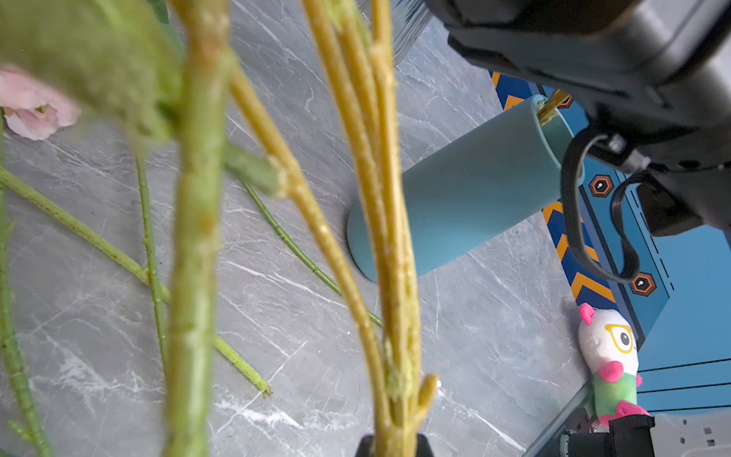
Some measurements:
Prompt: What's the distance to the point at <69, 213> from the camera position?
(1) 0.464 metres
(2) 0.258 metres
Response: (2) 0.258 metres

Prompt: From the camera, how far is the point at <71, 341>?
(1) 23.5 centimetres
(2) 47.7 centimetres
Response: (1) 23.5 centimetres

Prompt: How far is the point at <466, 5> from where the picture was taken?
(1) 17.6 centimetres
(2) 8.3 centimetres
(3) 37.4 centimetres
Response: (2) 8.3 centimetres

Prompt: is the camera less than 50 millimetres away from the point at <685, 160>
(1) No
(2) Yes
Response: (1) No

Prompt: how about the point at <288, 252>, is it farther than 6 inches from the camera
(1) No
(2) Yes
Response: (2) Yes

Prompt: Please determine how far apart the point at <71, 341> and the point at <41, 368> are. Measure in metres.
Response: 0.018 metres

